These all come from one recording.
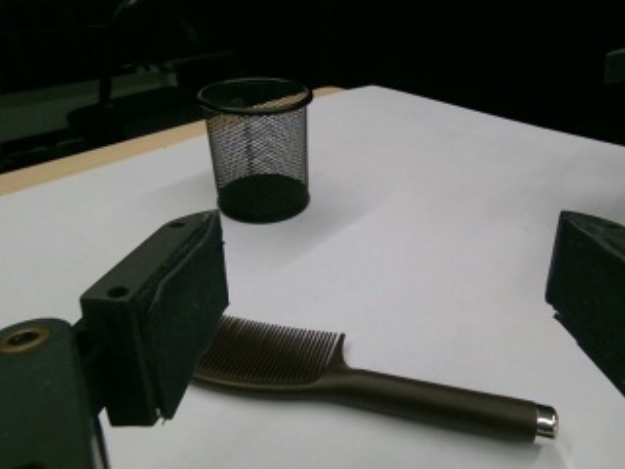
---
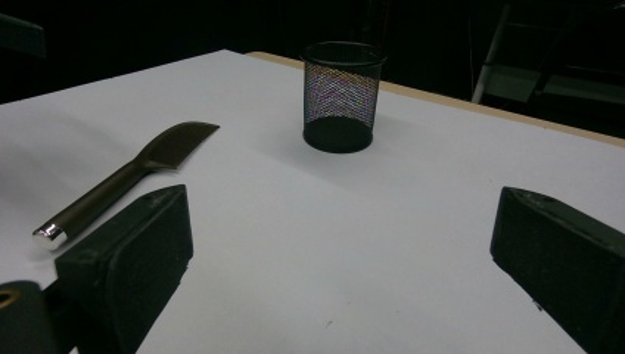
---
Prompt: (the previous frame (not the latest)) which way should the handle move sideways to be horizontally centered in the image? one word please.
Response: left

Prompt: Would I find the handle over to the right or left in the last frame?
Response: left

